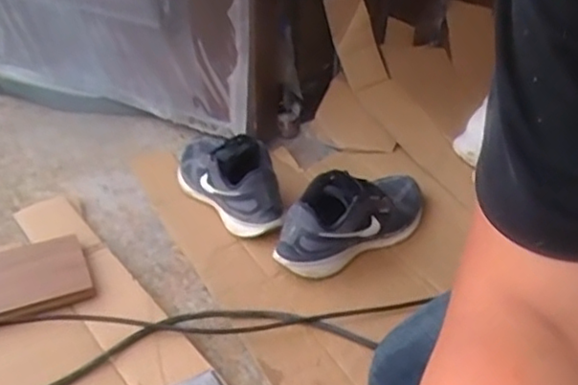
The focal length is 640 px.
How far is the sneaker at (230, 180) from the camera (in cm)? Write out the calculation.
Edge pixels: (179, 184), (278, 184)
True span across the view ≈ 16.5 cm
Span in the image = 278 - 179 = 99 px
Depth = focal length · true span / span in the image = 640 · 16.5 / 99 = 106.7 cm
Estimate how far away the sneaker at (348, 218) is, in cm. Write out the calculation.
Edge pixels: (272, 257), (418, 185)
True span across the view ≈ 24.7 cm
Span in the image = √((418 - 272)² + (257 - 185)²) = 163 px
Depth = focal length · true span / span in the image = 640 · 24.7 / 163 = 97.0 cm
